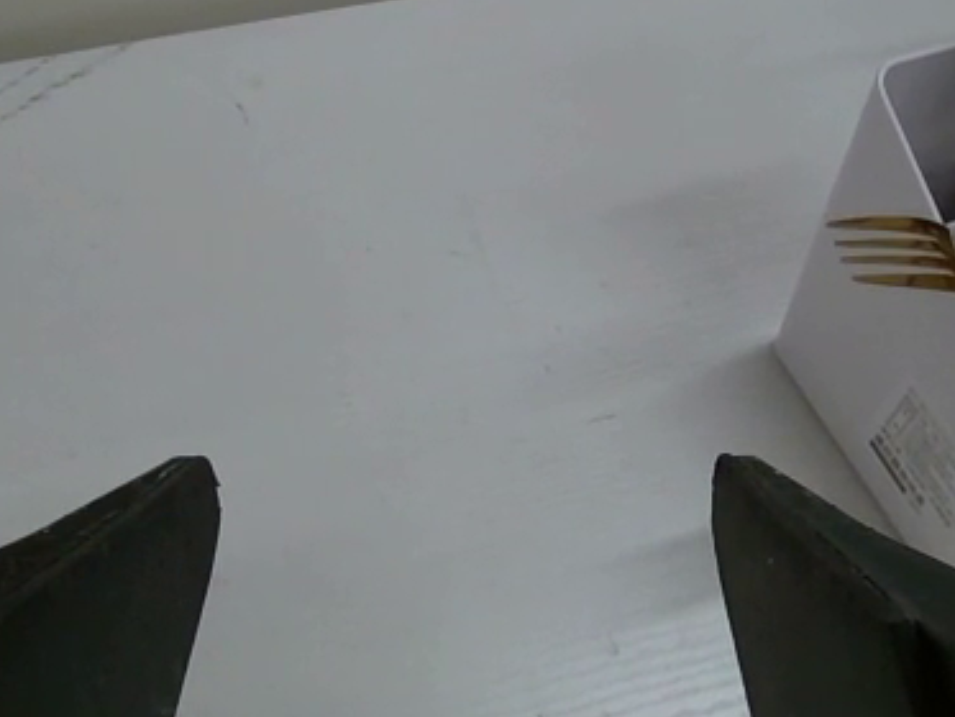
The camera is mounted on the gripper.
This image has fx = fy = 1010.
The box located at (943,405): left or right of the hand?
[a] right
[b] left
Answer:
a
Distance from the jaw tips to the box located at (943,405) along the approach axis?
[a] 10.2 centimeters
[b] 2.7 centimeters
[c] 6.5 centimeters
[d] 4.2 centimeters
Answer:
a
